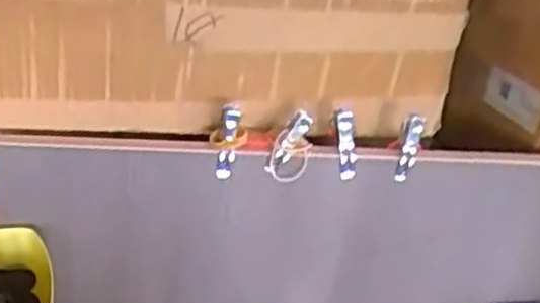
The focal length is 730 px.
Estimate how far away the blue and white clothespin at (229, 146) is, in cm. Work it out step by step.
Opposite edges: (235, 104), (220, 180)
Actual size ≈ 6.7 cm
Size in pixels = √((235 − 220)² + (180 − 104)²) = 77 px
Distance from the camera = focal length × actual size / size in pixels = 730 × 6.7 / 77 = 63.5 cm
